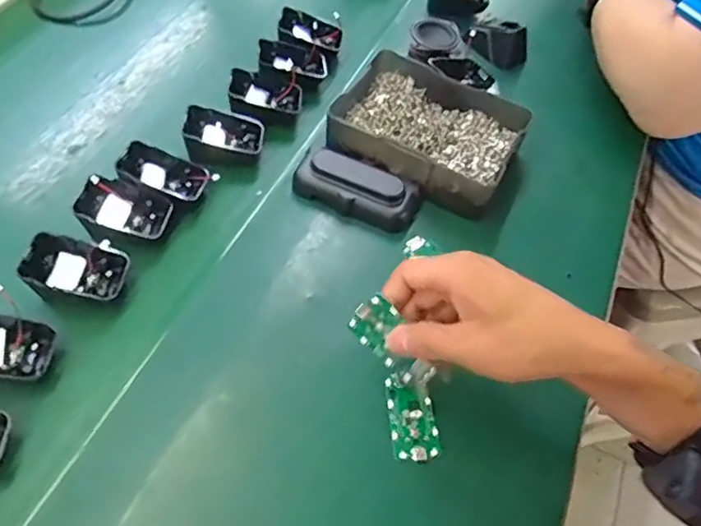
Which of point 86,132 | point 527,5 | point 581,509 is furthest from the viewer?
point 581,509

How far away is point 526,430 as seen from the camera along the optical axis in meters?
0.402

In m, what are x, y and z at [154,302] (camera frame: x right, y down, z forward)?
(-0.151, 0.031, 0.452)

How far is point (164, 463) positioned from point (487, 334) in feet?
0.727

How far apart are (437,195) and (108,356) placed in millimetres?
296

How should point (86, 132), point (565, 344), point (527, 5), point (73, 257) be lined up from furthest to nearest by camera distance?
point (527, 5) → point (86, 132) → point (73, 257) → point (565, 344)

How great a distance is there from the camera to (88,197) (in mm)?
455

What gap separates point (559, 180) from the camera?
0.550 meters

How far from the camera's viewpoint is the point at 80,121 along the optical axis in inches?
22.09

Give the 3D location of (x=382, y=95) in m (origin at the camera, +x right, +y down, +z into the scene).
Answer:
(0.031, -0.160, 0.562)

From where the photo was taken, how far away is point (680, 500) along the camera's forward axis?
0.310 m

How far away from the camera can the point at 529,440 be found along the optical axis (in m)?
0.401

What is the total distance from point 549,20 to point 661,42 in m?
0.298

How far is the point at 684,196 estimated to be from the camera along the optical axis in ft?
2.231

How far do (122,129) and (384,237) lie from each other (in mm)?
263

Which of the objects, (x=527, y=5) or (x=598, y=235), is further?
(x=527, y=5)

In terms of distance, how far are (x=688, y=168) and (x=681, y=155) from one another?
0.017m

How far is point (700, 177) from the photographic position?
65.9cm

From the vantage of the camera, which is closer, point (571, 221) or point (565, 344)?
point (565, 344)

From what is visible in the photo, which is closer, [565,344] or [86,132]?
[565,344]

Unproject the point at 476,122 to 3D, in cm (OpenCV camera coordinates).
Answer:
(11.9, -13.3, 55.6)

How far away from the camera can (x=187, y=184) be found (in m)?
0.504

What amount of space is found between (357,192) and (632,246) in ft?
1.383
